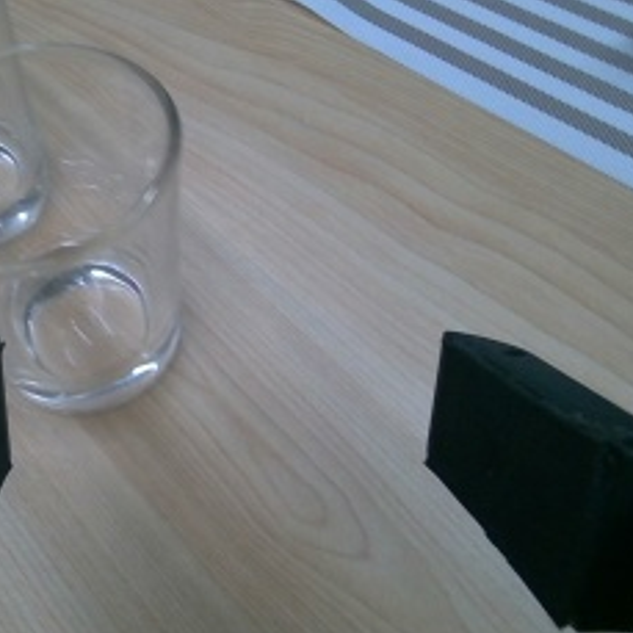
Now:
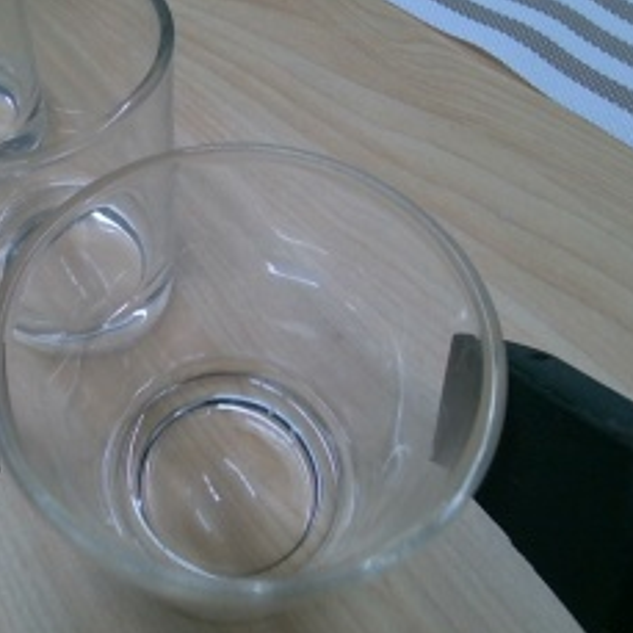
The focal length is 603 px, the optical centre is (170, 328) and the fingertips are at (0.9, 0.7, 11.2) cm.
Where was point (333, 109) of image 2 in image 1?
[179, 56]
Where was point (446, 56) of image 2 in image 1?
[271, 10]
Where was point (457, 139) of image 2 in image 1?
[275, 71]
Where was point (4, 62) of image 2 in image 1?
out of view
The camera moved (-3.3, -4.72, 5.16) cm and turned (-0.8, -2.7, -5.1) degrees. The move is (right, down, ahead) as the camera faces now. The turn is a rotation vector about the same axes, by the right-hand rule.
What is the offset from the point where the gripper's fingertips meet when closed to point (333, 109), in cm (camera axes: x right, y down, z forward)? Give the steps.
Same point in image 1: (179, 56)
Lens distortion: small
Without the rotation = (179, 56) rotated by (0.8, 2.7, 5.1) degrees = (232, 48)
Disparity in x = 232 - 333 = -101 px
Pixels from centre = 232 - 170 = 62 px
Depth = (focal length * move right - pixels from centre * move ahead) / disparity = (603 * (-3.3) - 62 * 5.16) / (-101) = (-1989.9 - 319.92) / (-101) = -2309.82 / (-101) = 22.9 cm
Right of the camera = (x - centre x) * depth / focal length = (333 - 170) * 22.9 / 603 = 6.2 cm
Down from the camera = (y - centre y) * depth / focal length = (109 - 328) * 22.9 / 603 = -8.3 cm
Offset = (right, down, depth) - fingertips = (6.2, -8.3, 22.9) - (0.9, 0.7, 11.2) = (5.3, -9.0, 11.7) cm
Between the fingers? no
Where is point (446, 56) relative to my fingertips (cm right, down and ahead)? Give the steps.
Same point in image 1: (271, 10)
Lens distortion: small
Without the rotation = (271, 10) rotated by (0.8, 2.7, 5.1) degrees = (330, 8)
Disparity in x = 330 - 446 = -116 px
Pixels from centre = 330 - 170 = 160 px
Depth = (focal length * move right - pixels from centre * move ahead) / disparity = (603 * (-3.3) - 160 * 5.16) / (-116) = (-1989.9 - 825.6) / (-116) = -2815.5 / (-116) = 24.3 cm
Right of the camera ≈ 11.2 cm
Down from the camera ≈ -11.1 cm
Offset = (right, down, depth) - fingertips = (11.2, -11.1, 24.3) - (0.9, 0.7, 11.2) = (10.3, -11.8, 13.1) cm
Between the fingers? no
